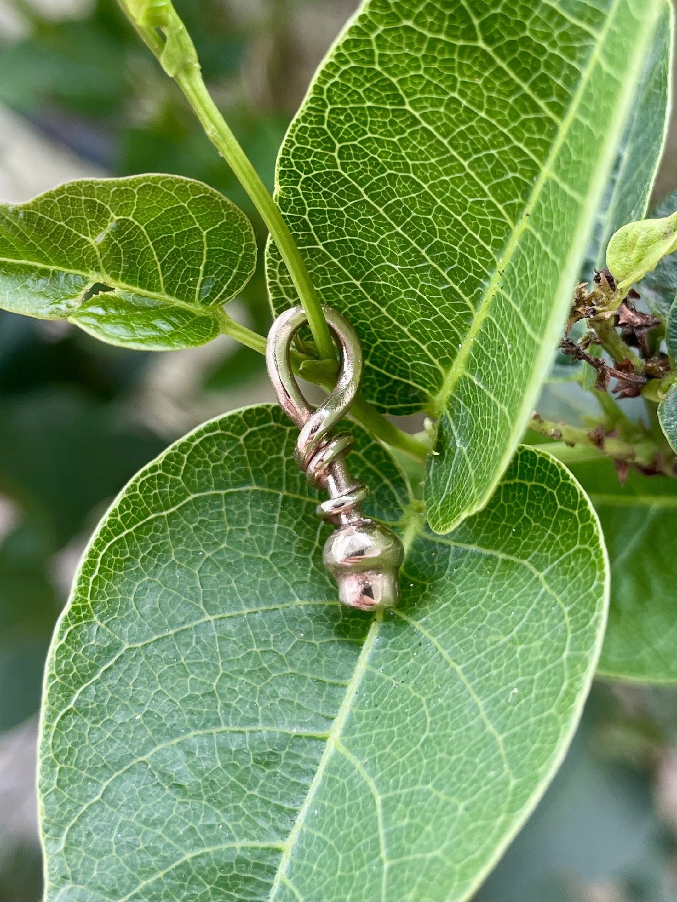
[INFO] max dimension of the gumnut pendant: 2.5 centimetres
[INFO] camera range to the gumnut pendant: 8.2 centimetres
